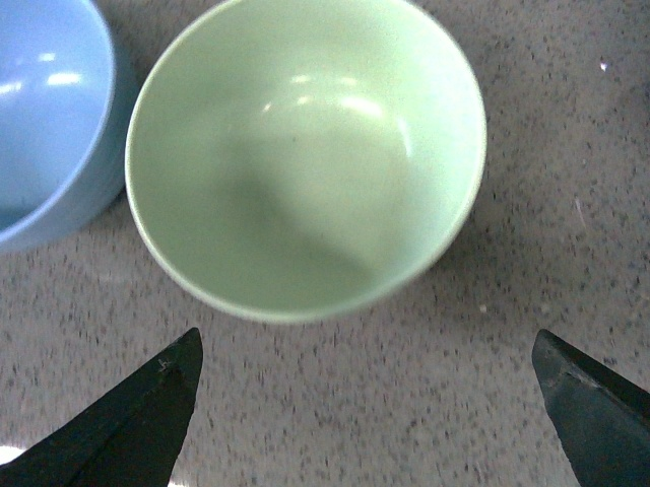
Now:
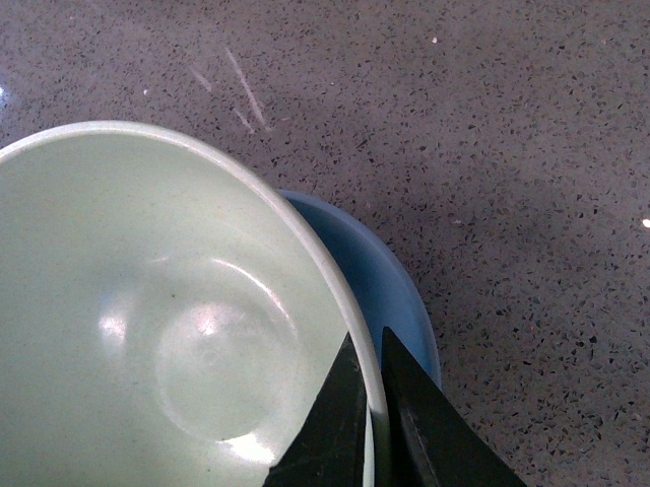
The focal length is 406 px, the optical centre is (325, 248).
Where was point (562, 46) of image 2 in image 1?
out of view
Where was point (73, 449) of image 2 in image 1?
out of view
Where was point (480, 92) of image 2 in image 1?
out of view
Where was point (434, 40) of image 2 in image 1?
out of view
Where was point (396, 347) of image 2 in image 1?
on the gripper
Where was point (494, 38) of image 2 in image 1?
out of view
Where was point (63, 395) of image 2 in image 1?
out of view
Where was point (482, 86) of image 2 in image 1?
out of view
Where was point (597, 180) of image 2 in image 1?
out of view
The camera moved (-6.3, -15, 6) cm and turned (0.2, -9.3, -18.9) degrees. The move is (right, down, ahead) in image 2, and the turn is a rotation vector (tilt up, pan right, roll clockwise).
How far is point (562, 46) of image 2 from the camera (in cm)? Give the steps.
In image 1: out of view, so can't triangulate
Depth ≈ 19.6 cm
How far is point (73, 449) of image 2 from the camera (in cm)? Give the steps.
In image 1: out of view, so can't triangulate
Depth ≈ 13.3 cm
